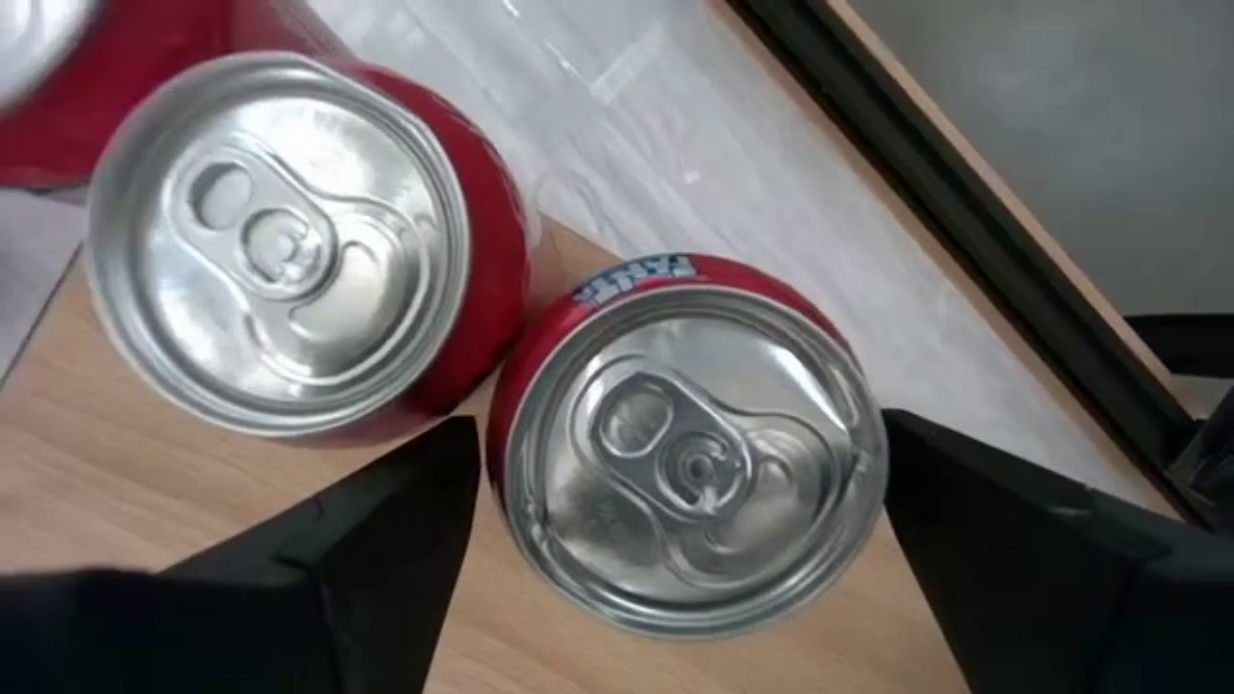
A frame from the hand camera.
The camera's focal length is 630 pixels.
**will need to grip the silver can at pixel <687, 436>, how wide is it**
5.6 centimeters.

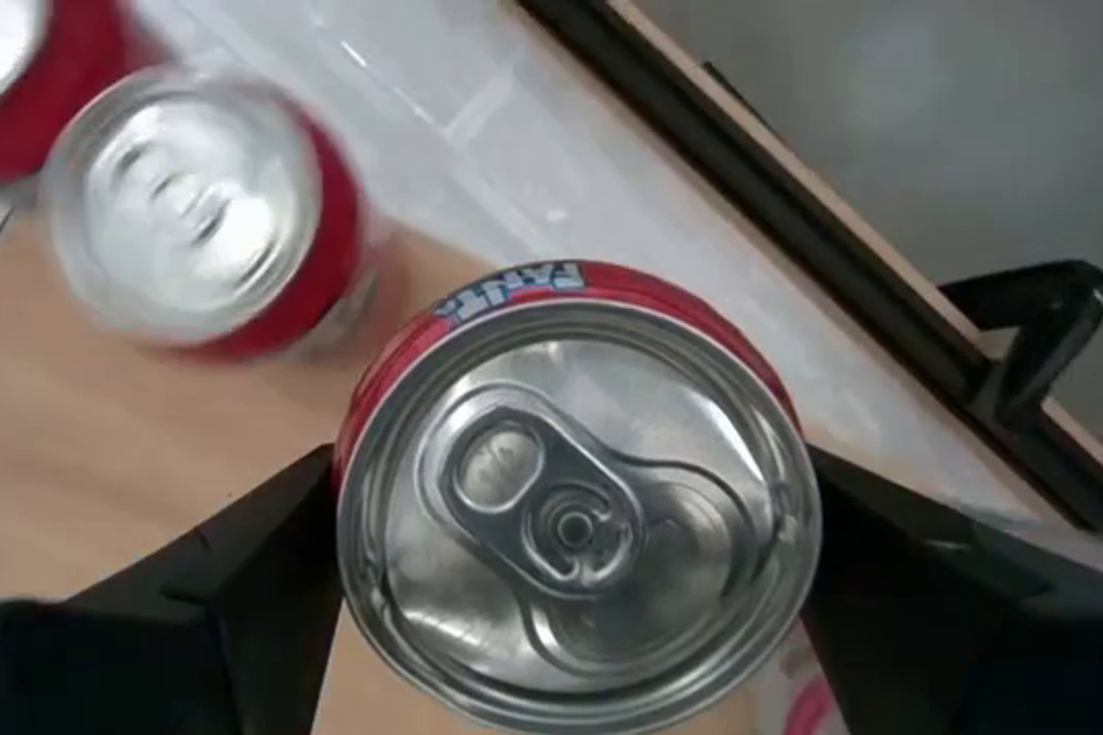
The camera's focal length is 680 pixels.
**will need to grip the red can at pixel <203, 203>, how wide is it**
6.2 centimeters.

